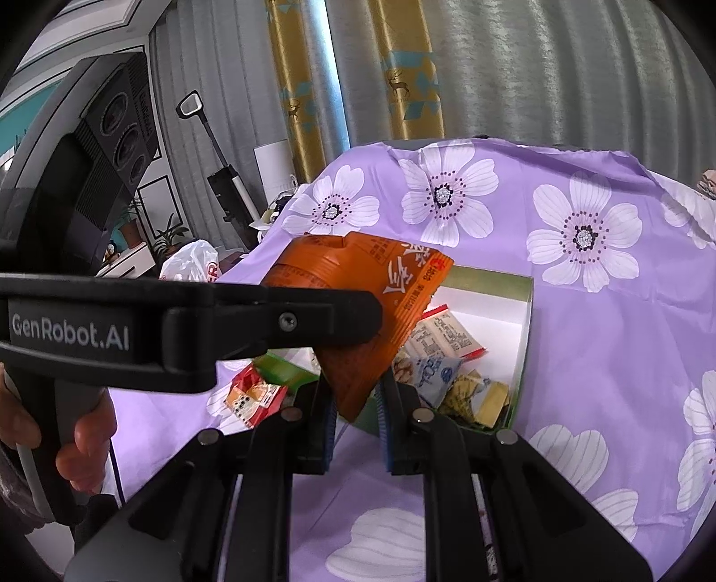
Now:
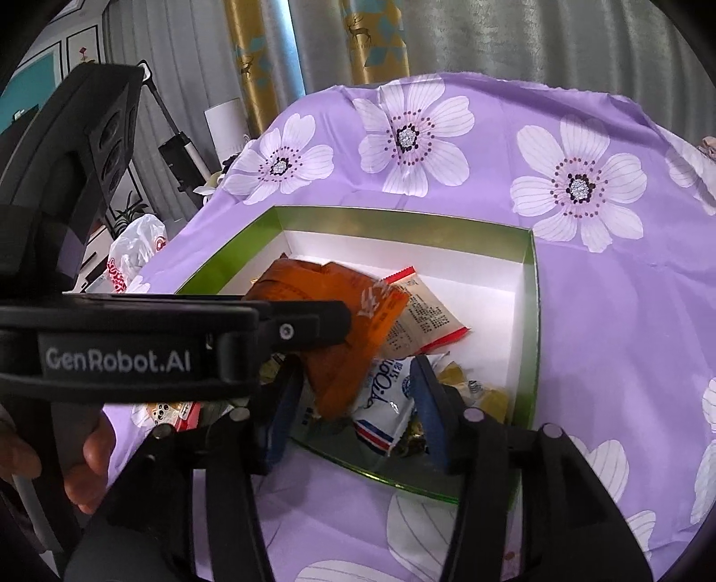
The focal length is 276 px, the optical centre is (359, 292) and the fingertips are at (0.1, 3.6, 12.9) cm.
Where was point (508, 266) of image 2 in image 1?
[517, 305]
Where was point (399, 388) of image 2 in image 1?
[439, 376]
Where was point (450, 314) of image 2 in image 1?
[473, 338]
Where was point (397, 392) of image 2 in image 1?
[438, 378]
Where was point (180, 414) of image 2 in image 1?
[262, 404]
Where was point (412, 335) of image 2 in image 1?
[445, 352]
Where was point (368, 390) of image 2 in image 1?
[420, 375]
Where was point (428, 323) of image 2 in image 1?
[457, 344]
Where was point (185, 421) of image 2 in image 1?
[266, 409]
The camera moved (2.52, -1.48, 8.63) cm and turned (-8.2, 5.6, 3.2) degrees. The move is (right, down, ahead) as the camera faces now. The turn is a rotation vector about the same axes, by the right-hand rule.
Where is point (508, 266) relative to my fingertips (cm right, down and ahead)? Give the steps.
In image 1: (517, 305)
Lens distortion: too large to triangulate
Depth ≈ 21.6 cm
Right of the camera ≈ 13.1 cm
Down from the camera ≈ -2.3 cm
Offset = (right, down, depth) - fingertips = (13.1, -2.3, 21.6) - (0.1, 3.6, 12.9) = (13.0, -5.9, 8.7) cm
Between the fingers? no
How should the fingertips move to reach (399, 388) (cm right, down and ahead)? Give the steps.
In image 1: (439, 376)
Lens distortion: small
Without the rotation = (439, 376) rotated by (8.2, -5.6, -3.2) degrees = (412, 329)
Shift in y = 329 - 388 = -59 px
Pixels from centre = 329 - 292 = 37 px
Depth = (focal length * move down - pixels from centre * move ahead) / shift = (276 * (-1.48) - 37 * 8.63) / (-59) = (-408.48 - 319.31) / (-59) = -727.79 / (-59) = 12.3 cm
Right of the camera ≈ 1.9 cm
Down from the camera ≈ 4.5 cm
Offset = (right, down, depth) - fingertips = (1.9, 4.5, 12.3) - (0.1, 3.6, 12.9) = (1.8, 0.9, -0.6) cm
Between the fingers? yes
